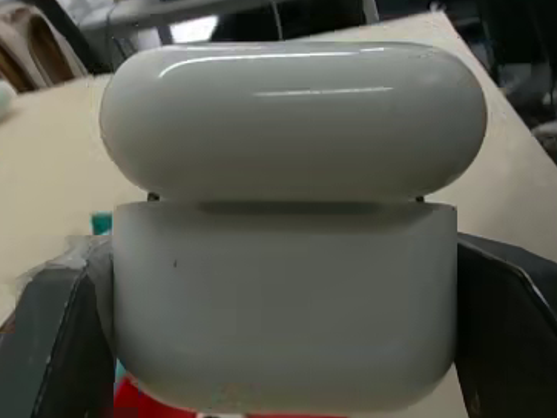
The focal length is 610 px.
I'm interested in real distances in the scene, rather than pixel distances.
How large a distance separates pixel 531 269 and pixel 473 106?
0.022 m

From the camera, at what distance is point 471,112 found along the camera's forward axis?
8.1 cm

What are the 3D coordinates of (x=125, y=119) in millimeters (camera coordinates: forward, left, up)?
(78, 20, 12)

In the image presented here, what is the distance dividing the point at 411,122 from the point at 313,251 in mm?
22

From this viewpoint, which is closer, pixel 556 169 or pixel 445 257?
pixel 445 257

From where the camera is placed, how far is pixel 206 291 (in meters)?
0.085

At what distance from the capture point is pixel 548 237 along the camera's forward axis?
299 millimetres

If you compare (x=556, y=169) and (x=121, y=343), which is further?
(x=556, y=169)

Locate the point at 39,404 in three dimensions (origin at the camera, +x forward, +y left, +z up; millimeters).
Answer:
(60, 25, -20)

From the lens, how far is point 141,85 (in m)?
0.077

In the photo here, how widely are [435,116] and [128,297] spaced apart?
0.161 feet

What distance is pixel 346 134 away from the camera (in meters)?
0.078

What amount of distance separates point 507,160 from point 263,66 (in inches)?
12.39

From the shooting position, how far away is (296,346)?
0.085m

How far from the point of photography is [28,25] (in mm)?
1003

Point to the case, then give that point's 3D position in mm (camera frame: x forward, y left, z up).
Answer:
[293,245], at (86, -2, -5)

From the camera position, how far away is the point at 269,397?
0.286 ft

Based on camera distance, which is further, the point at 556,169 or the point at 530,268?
the point at 556,169
